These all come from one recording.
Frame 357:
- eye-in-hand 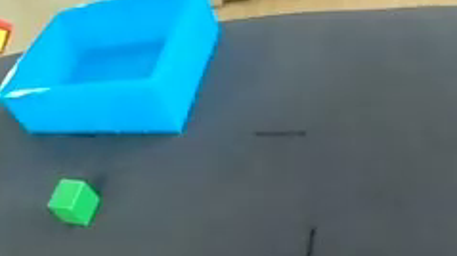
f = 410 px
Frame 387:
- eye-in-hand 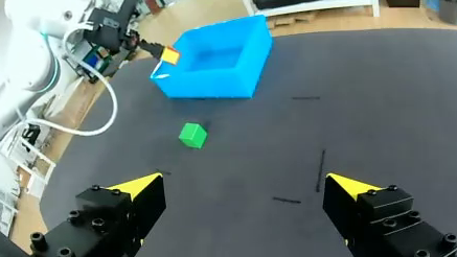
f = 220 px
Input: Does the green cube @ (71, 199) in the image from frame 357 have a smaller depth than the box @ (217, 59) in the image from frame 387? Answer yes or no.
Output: yes
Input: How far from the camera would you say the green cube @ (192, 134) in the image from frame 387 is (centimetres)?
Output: 34.9
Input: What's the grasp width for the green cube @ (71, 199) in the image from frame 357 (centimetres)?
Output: 4.2
